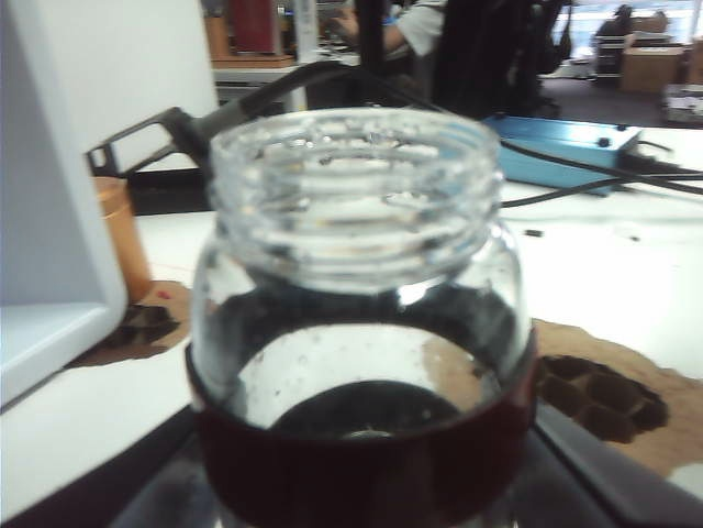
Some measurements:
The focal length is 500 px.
* **the spot at column 112, row 204 z-depth:** 28 cm.
* **the spot at column 148, row 289 compared to the spot at column 512, row 136, nearer:** The spot at column 148, row 289.
* **foreground pick, the spot at column 198, row 164 vs the spot at column 591, row 405:** The spot at column 591, row 405.
* **d(the spot at column 198, row 164, the spot at column 148, row 289):** 15 cm.
* **estimated depth of the spot at column 9, row 217:** 23 cm.
* **the spot at column 9, row 217 to the spot at column 512, row 136 dist:** 38 cm.
* **sensor-to-spot at column 114, row 32 distance:** 54 cm.
